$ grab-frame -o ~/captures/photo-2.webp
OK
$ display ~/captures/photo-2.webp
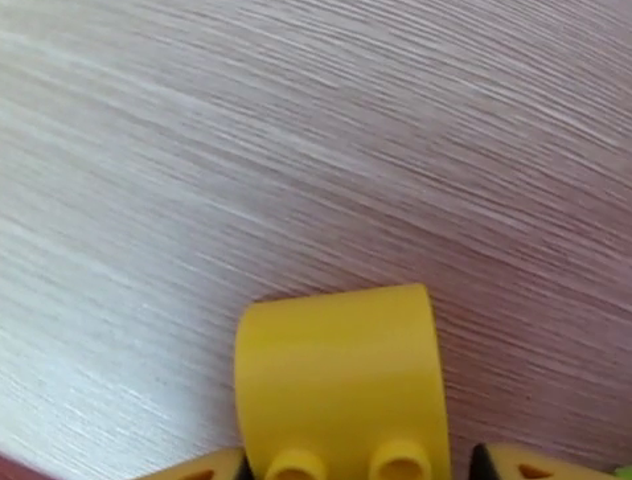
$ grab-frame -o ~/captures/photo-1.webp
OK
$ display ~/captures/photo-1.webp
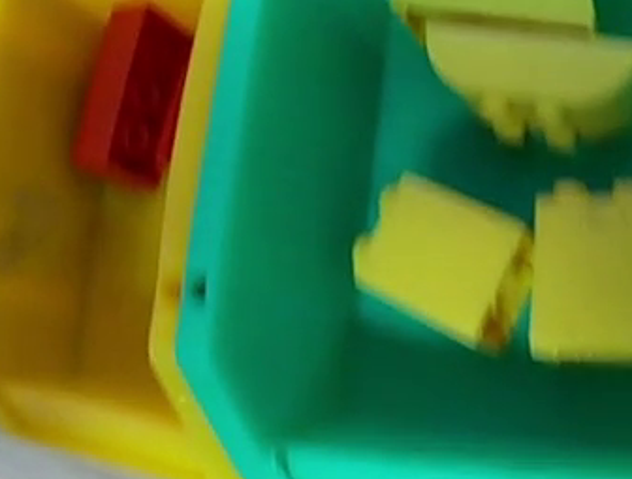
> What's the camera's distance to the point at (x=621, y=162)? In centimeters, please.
The distance between the lens and the point at (x=621, y=162) is 21.7 cm.
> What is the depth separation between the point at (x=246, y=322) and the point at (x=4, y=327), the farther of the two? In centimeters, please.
Taking the point at (x=246, y=322) as the reference, the point at (x=4, y=327) is farther away by 7.6 cm.
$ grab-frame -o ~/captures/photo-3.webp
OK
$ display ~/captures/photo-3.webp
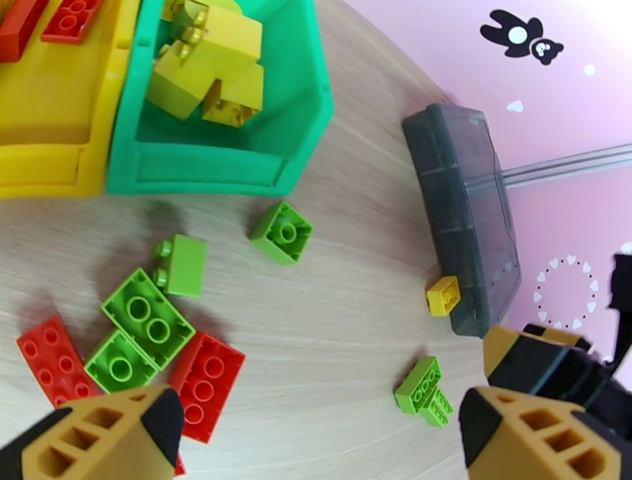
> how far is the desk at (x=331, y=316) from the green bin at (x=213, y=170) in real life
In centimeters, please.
The green bin at (x=213, y=170) and the desk at (x=331, y=316) sit about 15.6 cm from each other.
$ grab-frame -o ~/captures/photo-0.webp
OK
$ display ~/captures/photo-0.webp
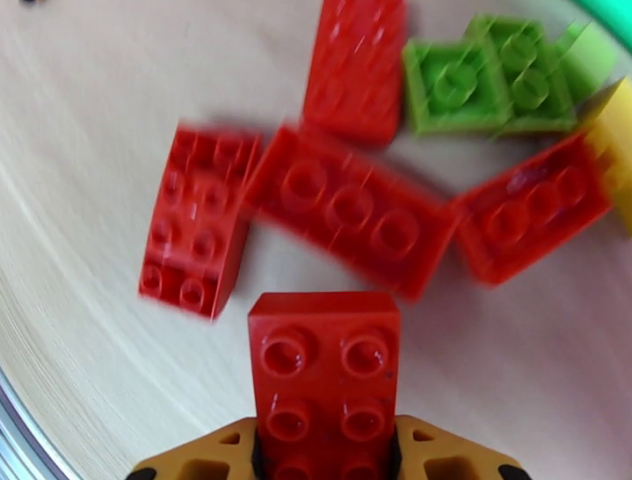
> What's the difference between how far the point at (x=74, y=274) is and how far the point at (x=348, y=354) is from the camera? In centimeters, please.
The depth gap between the point at (x=348, y=354) and the farther point at (x=74, y=274) is 7.0 cm.
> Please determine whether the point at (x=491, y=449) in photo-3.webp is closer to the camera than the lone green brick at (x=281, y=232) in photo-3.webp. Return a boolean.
true
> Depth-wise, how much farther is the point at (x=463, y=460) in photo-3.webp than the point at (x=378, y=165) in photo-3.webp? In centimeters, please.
From the camera, the point at (x=463, y=460) in photo-3.webp is more distant than the point at (x=378, y=165) in photo-3.webp by 9.3 cm.
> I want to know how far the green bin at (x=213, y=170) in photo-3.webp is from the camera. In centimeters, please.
From where the picture was taken, the green bin at (x=213, y=170) in photo-3.webp is about 17.3 cm away.
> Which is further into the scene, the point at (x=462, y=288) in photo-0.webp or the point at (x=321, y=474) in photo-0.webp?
For the point at (x=462, y=288) in photo-0.webp versus the point at (x=321, y=474) in photo-0.webp, the deeper object is the point at (x=462, y=288) in photo-0.webp.
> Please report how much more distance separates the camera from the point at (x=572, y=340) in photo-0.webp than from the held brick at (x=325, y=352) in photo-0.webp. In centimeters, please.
Seen from the camera, the point at (x=572, y=340) in photo-0.webp lies further off than the held brick at (x=325, y=352) in photo-0.webp by about 5.6 cm.
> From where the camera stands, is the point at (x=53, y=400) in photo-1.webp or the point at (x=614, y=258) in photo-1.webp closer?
Between the point at (x=53, y=400) in photo-1.webp and the point at (x=614, y=258) in photo-1.webp, the one that comes first in depth is the point at (x=614, y=258) in photo-1.webp.
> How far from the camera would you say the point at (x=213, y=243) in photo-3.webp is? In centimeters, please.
The distance between the lens and the point at (x=213, y=243) in photo-3.webp is 21.0 cm.
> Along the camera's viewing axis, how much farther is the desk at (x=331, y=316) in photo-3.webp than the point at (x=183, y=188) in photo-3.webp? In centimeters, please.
The depth gap between the point at (x=183, y=188) in photo-3.webp and the farther desk at (x=331, y=316) in photo-3.webp is 10.5 cm.
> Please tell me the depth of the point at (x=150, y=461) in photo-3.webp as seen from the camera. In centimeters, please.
The point at (x=150, y=461) in photo-3.webp is at a depth of 6.3 cm.
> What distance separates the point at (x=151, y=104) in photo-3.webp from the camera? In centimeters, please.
From the look of it, the point at (x=151, y=104) in photo-3.webp is 18.1 cm from the camera.
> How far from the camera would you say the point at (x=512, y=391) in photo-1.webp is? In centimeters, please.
From the lens, the point at (x=512, y=391) in photo-1.webp is about 22.0 cm away.
